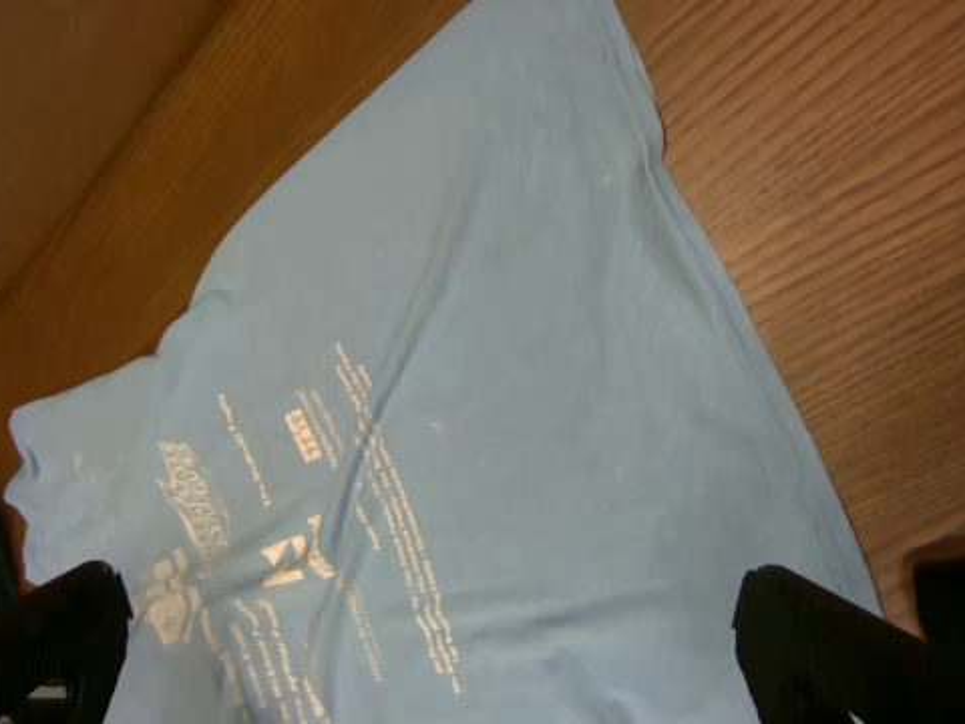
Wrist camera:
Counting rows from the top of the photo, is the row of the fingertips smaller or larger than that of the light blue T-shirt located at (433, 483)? larger
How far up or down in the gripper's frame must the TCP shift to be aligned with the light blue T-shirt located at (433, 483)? 7.4 in down
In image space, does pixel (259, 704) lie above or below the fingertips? below
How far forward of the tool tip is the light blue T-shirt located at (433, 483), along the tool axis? ~11.6 in
